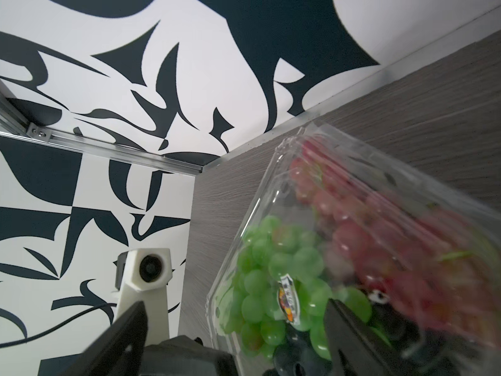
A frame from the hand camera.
**Could you tell me how far to the left or right the small sticker located at (288, 302) is from the fingers? In centimetres, please.**
2.8 centimetres to the right

**Robot self-check: advance 4 centimetres in gripper direction; still short of the small sticker located at (288, 302)?**
no

